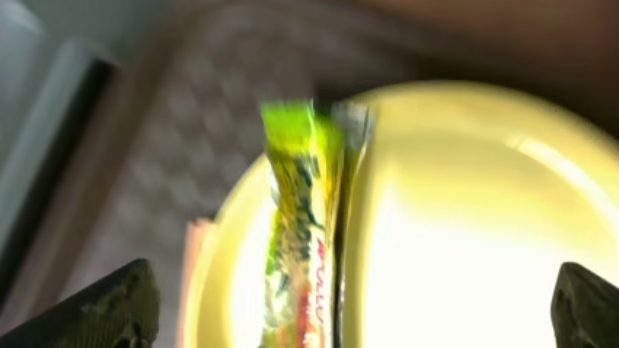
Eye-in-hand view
Operator: What's the straight-line gap from fingertip to the plate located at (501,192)?
Robot: about 11.0 centimeters
